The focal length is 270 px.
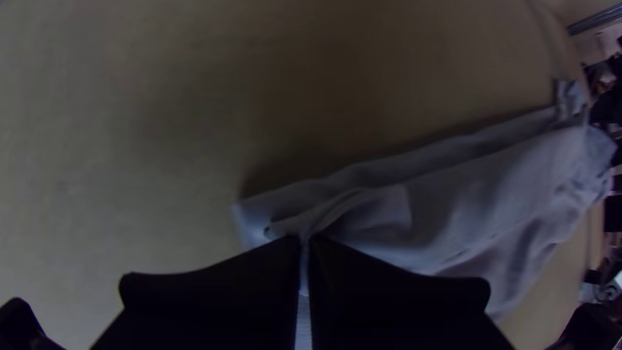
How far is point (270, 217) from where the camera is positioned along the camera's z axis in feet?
0.38

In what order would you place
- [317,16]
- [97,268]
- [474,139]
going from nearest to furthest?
[97,268] → [317,16] → [474,139]

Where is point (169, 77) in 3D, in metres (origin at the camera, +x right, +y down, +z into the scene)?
(-0.071, -0.049, 0.113)

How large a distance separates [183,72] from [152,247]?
89mm

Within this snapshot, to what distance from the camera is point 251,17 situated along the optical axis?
0.13 metres

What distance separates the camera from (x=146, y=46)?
0.356 feet

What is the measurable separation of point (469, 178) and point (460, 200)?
1.8cm

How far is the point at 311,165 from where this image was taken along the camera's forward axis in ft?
0.44

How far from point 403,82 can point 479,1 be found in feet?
0.68

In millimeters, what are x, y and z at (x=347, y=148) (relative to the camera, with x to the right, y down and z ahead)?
(19, -14, 140)

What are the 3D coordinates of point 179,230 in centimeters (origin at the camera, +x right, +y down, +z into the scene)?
(-6.2, 2.7, 11.2)

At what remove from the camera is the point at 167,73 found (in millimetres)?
112

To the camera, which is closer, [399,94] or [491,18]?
[399,94]

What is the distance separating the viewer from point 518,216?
15.3cm

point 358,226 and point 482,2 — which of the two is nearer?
point 358,226

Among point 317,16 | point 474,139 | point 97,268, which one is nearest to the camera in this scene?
point 97,268

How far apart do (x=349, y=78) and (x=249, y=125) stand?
0.06 m

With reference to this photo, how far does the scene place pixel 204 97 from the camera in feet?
0.39

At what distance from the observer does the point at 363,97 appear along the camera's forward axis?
0.14m

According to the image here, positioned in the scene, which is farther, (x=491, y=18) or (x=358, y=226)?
(x=491, y=18)

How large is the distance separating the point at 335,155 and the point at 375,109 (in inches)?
1.49

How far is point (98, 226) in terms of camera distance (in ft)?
0.32

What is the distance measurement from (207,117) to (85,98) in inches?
2.91
